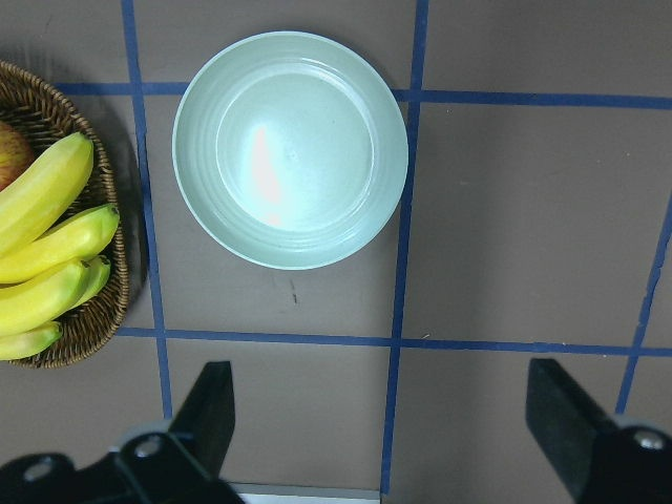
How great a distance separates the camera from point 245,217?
440mm

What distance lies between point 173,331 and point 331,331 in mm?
158

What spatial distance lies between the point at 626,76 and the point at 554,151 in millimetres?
80

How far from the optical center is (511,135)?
423 millimetres

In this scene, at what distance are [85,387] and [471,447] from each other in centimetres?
41.7

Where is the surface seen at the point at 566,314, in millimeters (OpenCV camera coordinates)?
(215, 62, 475)

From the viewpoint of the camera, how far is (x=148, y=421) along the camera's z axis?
0.530 metres

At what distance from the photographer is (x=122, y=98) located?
42.2 cm

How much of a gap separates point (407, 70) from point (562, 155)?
153 mm

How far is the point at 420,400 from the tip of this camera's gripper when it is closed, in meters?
0.378

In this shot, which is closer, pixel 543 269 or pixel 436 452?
pixel 543 269

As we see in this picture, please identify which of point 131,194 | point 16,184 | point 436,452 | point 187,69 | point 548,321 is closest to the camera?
point 16,184

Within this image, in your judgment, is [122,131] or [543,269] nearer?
[122,131]

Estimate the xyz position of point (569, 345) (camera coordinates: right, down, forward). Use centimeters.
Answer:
(22.3, 9.4, 48.6)

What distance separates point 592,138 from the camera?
42.1 cm

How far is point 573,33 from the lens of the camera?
396 millimetres

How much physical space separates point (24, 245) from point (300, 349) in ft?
0.846

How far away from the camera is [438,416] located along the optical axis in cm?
51.8

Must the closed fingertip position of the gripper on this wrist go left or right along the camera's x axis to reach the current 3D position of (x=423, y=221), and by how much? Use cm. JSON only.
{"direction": "right", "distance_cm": 6.1}

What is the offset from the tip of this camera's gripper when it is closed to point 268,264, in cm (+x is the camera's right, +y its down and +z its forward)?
(-7.9, -2.7, 27.8)

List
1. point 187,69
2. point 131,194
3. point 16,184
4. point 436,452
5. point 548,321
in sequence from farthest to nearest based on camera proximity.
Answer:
point 436,452
point 548,321
point 131,194
point 187,69
point 16,184

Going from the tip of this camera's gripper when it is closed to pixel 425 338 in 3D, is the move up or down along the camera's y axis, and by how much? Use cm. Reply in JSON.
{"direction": "down", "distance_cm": 4.9}

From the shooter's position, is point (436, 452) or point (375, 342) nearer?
point (375, 342)

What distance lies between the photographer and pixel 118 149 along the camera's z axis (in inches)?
17.17

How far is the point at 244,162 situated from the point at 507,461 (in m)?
0.419

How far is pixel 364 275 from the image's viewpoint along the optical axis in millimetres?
468

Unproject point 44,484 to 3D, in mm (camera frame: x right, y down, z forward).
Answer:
(-54, 42, 87)
